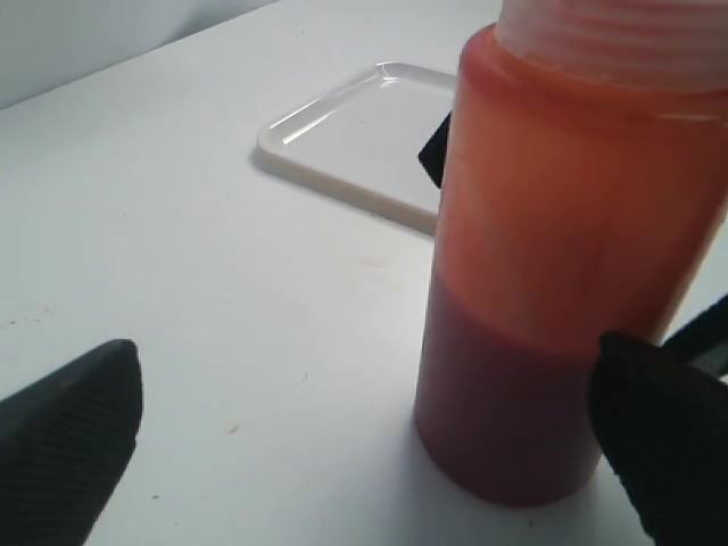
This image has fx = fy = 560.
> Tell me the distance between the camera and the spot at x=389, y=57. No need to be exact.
The distance from the camera to the spot at x=389, y=57 comes out to 52 cm.
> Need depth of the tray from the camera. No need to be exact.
The camera sees the tray at a depth of 40 cm.
